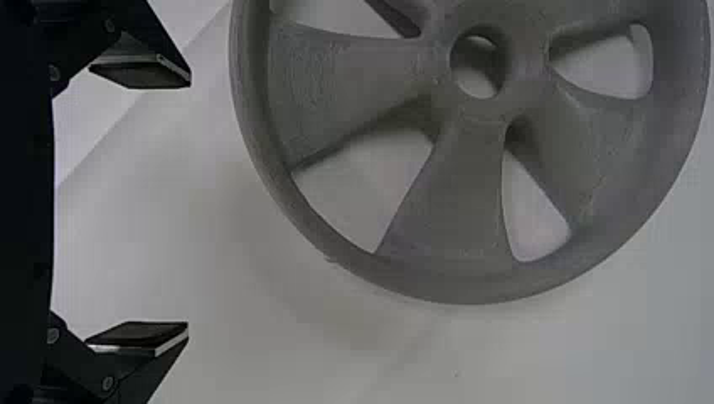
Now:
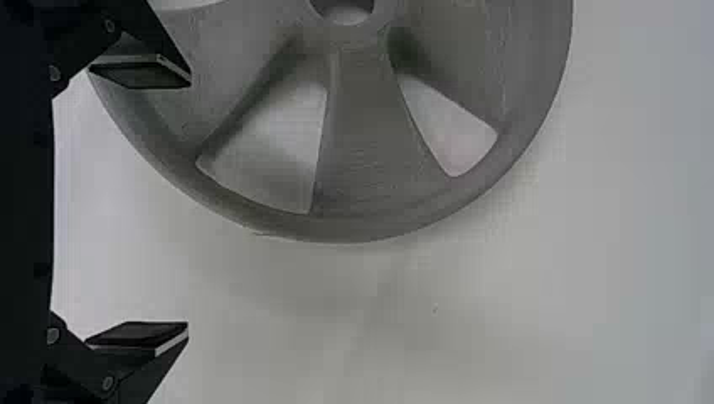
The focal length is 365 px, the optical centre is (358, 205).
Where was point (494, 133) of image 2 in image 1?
[568, 230]
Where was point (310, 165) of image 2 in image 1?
[392, 206]
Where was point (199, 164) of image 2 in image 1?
[294, 174]
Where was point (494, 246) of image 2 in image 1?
[531, 335]
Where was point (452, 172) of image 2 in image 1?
[519, 256]
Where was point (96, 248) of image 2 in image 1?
[176, 217]
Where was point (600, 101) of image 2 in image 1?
[679, 232]
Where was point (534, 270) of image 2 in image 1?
[560, 370]
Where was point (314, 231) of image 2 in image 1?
[380, 275]
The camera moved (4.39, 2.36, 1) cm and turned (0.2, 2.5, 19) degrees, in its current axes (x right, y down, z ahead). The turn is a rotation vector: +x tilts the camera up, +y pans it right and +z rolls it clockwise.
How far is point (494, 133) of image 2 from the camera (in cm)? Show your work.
In image 1: (568, 230)
Lens distortion: small
Corrected for the turn = (568, 230) rotated by (-0.2, -2.5, -19) degrees = (545, 165)
Shift in x = 545 - 494 = 51 px
Pixels from centre = 545 - 358 = 187 px
Depth = (focal length · move right - pixels from centre · move ahead) / shift = (365 · 4.39 - 187 · 1) / 51 = (1602.35 - 187) / 51 = 1415.35 / 51 = 27.8 cm
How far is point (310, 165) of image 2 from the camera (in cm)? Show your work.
In image 1: (392, 206)
Lens distortion: small
Corrected for the turn = (392, 206) rotated by (-0.2, -2.5, -19) degrees = (375, 199)
Shift in x = 375 - 310 = 65 px
Pixels from centre = 375 - 358 = 17 px
Depth = (focal length · move right - pixels from centre · move ahead) / shift = (365 · 4.39 - 17 · 1) / 65 = (1602.35 - 17) / 65 = 1585.35 / 65 = 24.4 cm
